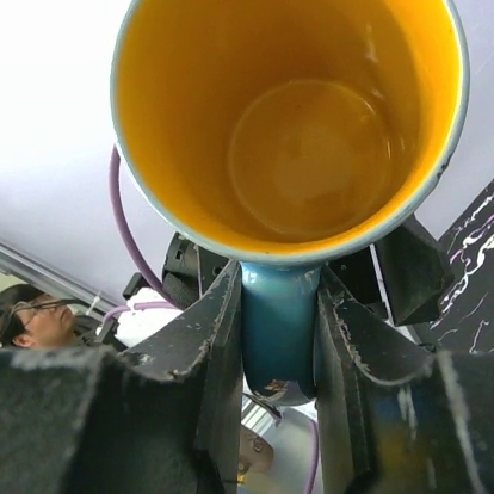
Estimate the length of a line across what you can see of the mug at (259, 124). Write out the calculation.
Physical span ~ 7.0 cm
Endpoints: (117, 43), (411, 212)
Span in pixels = sqrt((411 - 117)**2 + (212 - 43)**2) = 339 px
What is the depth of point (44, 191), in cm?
69.6
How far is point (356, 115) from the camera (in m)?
0.14
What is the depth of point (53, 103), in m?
0.65
